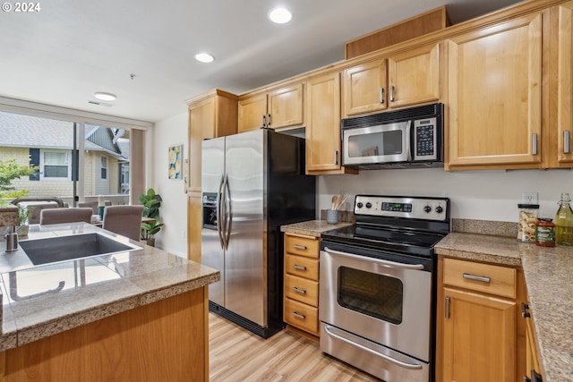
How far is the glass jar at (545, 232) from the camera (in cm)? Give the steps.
Endpoints: (545, 218), (545, 246)
Actual size: about 15.9 cm
Size in pixels = 246 - 218 = 28 px
Focal length: about 290 px
Depth = focal length * actual size / size in pixels = 290 * 15.9 / 28 = 164.7 cm
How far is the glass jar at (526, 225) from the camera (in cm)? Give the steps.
Endpoints: (528, 203), (527, 242)
Actual size: about 23.1 cm
Size in pixels = sqrt((528 - 527)^2 + (242 - 203)^2) = 39 px
Depth = focal length * actual size / size in pixels = 290 * 23.1 / 39 = 171.8 cm
